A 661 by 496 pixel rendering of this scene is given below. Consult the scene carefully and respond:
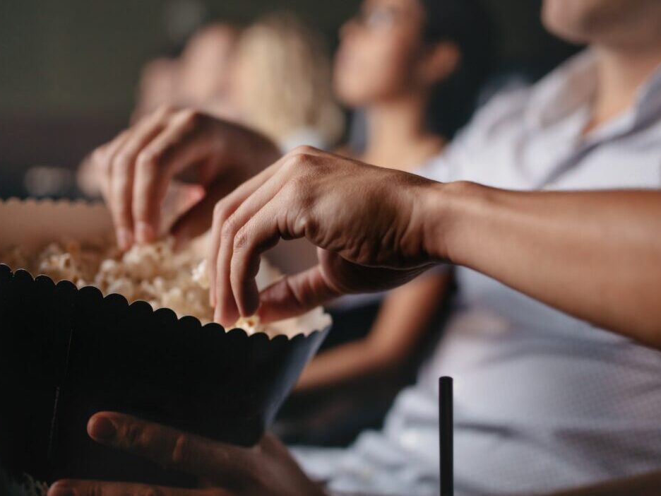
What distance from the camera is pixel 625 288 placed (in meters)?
0.38

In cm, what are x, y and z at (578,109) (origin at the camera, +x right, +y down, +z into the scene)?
(35, -20, 96)

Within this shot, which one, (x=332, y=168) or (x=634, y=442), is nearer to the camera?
(x=332, y=168)

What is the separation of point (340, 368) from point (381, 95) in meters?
0.55

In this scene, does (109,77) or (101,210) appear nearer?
(101,210)

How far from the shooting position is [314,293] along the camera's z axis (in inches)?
21.7

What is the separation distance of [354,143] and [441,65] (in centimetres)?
47

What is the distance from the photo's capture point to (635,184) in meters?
0.75

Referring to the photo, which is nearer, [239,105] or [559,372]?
[559,372]

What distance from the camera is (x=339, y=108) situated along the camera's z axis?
2.17 m

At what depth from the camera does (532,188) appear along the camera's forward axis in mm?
859

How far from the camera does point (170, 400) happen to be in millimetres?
474

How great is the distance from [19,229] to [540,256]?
18.9 inches

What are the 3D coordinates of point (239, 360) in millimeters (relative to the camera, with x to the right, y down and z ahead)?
(-65, 80, 470)

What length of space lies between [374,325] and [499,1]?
0.64 m

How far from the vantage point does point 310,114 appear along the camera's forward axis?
226 cm

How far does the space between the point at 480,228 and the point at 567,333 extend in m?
0.45

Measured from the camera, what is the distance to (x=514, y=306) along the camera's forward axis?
0.87 meters

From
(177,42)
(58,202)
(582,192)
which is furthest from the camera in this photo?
(177,42)

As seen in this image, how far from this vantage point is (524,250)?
40cm

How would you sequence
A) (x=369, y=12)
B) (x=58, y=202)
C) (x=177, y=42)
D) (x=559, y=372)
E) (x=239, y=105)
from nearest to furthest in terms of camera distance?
(x=58, y=202), (x=559, y=372), (x=369, y=12), (x=239, y=105), (x=177, y=42)

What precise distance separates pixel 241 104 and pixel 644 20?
1.71 m

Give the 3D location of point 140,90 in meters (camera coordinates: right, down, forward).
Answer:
(-0.96, -0.80, 3.33)
